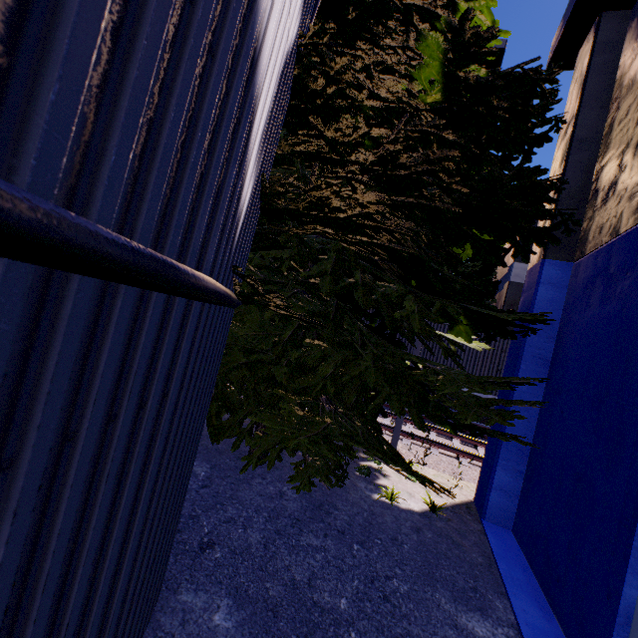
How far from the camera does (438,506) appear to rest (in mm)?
5855

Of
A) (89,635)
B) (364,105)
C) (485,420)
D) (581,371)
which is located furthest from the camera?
(485,420)

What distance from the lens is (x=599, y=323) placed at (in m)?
4.48

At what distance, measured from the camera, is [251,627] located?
2.86 metres

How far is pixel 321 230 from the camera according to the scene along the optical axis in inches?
153

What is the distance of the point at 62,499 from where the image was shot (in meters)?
0.91

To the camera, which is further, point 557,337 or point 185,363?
point 557,337

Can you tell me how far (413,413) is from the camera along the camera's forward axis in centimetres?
380

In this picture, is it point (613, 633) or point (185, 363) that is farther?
point (613, 633)

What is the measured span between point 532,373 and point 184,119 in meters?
6.78

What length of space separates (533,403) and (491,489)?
3201 millimetres

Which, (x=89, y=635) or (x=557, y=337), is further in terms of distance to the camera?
(x=557, y=337)

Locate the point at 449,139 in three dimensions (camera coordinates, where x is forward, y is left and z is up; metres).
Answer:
(2.68, -1.09, 1.51)

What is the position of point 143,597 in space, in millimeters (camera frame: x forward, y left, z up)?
(2062, 1138, -1801)

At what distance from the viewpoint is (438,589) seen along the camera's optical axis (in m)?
3.91

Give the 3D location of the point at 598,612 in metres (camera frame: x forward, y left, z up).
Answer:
(3.19, -2.79, -2.93)

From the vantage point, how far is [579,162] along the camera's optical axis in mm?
6047

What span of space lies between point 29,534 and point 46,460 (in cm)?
20

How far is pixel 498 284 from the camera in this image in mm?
20234

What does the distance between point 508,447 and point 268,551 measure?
4.64 m

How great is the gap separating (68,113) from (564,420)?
623 cm

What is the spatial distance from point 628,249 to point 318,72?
5007 millimetres

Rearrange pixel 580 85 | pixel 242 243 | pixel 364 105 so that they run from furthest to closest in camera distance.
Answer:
pixel 580 85 > pixel 364 105 > pixel 242 243
